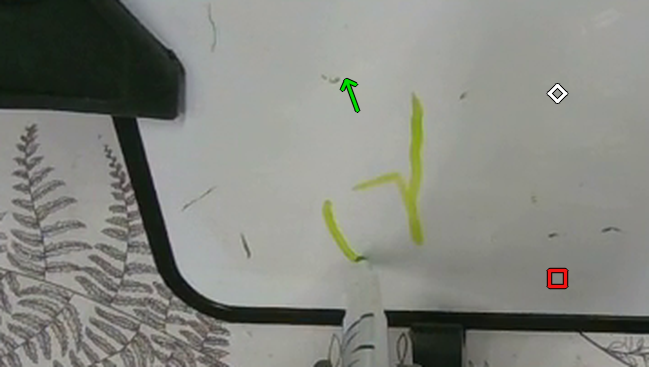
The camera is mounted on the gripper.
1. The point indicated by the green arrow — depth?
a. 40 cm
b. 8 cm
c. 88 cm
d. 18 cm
d
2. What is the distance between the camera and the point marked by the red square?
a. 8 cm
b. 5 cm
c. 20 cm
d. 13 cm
c
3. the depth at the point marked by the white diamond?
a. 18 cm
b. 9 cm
a
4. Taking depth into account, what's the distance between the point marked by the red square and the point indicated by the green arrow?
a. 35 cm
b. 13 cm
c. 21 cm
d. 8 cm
d
